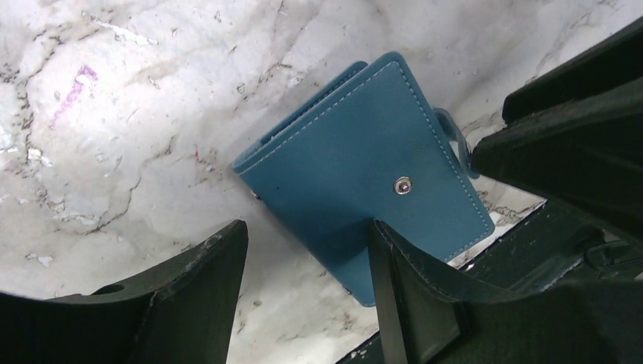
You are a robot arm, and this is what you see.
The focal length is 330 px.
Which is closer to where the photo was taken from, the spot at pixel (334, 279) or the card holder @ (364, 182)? the card holder @ (364, 182)
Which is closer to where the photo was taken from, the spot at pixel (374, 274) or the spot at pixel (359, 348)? the spot at pixel (374, 274)
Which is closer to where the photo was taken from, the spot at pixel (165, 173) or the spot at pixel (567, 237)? the spot at pixel (165, 173)
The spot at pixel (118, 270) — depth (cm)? about 14.2 cm
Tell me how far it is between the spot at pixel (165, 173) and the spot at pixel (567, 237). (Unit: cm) about 25.9 cm
